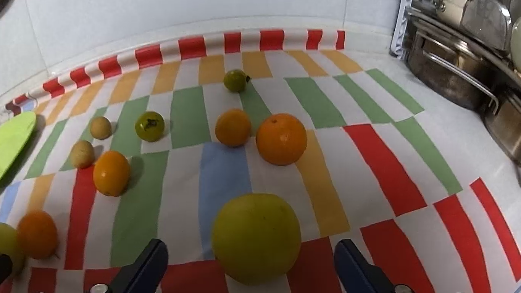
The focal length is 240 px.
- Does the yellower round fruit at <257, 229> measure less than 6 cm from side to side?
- yep
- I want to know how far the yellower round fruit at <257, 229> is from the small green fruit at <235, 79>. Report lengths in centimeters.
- approximately 20.5 cm
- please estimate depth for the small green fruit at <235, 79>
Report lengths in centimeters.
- approximately 26.0 cm
